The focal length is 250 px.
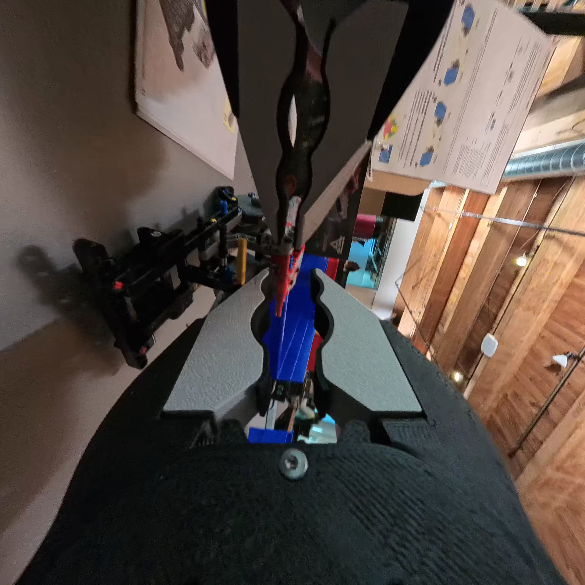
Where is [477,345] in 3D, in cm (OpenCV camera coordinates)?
(318.1, 91.8, 421.1)

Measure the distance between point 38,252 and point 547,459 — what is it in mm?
3649

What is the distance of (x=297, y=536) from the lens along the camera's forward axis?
0.041 m

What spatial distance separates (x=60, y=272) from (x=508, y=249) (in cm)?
518.4

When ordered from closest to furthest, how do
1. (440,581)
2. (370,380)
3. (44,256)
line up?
(440,581) → (370,380) → (44,256)

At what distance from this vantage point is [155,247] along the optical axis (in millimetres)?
133

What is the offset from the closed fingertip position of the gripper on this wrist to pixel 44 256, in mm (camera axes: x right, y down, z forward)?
(-105, -1, -49)

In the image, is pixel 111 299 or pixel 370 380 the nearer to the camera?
pixel 370 380

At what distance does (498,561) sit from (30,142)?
173mm

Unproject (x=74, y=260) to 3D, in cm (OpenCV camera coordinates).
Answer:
(-10.3, -1.5, 11.6)

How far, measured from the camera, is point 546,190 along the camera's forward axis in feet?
11.076

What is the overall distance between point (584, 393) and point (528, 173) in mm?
2236

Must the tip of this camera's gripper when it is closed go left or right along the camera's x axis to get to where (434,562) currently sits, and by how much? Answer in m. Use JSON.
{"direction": "right", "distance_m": 0.022}

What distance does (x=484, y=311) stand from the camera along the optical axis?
4.216 meters

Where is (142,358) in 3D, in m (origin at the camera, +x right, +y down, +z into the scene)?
(-0.088, 0.039, 0.143)

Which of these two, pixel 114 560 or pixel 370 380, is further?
pixel 370 380

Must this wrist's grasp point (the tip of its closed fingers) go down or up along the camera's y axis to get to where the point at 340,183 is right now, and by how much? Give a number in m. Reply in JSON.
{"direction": "up", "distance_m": 0.040}

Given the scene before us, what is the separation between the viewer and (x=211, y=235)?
0.172 metres

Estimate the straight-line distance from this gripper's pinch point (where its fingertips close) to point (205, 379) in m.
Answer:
0.094

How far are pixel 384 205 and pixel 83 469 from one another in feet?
6.031

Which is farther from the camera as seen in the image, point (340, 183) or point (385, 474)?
point (340, 183)

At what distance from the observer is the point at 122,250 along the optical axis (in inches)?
5.56

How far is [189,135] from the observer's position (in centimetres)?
17.8

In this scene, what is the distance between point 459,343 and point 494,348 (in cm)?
155.9

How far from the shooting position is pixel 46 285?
0.350ft

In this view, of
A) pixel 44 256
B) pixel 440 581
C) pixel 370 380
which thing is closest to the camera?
pixel 440 581

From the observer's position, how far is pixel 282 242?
14.6 cm
